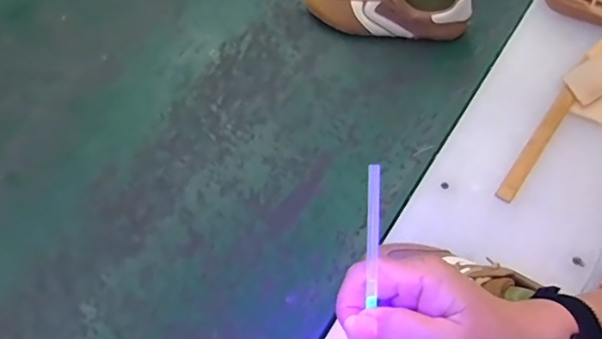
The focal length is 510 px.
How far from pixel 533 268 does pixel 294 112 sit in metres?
0.413

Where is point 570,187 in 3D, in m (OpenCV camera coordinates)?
(0.347, 0.022, 0.612)

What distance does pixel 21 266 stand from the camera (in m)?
0.739

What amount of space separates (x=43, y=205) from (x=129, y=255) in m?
0.160

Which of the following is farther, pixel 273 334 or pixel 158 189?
pixel 158 189

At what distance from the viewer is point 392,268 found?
27.4cm

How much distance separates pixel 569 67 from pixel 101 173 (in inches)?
27.28

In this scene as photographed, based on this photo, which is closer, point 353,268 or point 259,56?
point 353,268

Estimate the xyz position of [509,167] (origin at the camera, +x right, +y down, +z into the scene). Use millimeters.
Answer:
(270, -3, 628)

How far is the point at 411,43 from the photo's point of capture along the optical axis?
0.828 meters

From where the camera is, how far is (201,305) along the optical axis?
0.672 m

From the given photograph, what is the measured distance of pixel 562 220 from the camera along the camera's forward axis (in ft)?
1.942

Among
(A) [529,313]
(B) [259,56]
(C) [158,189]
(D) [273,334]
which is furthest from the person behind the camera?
(B) [259,56]

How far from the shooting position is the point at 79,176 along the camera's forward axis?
2.592 ft

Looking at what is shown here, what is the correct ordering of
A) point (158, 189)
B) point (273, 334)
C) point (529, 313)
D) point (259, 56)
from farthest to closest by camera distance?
point (259, 56)
point (158, 189)
point (273, 334)
point (529, 313)

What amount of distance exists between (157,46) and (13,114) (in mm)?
242

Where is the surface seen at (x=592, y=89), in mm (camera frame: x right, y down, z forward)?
(404, -111, 659)

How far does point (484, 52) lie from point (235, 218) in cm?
46.3

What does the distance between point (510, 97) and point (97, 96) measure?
2.032 ft

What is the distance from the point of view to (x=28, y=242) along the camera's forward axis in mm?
755

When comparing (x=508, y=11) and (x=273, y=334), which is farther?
(x=508, y=11)

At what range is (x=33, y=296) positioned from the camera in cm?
71.4

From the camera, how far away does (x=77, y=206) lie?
0.769 m
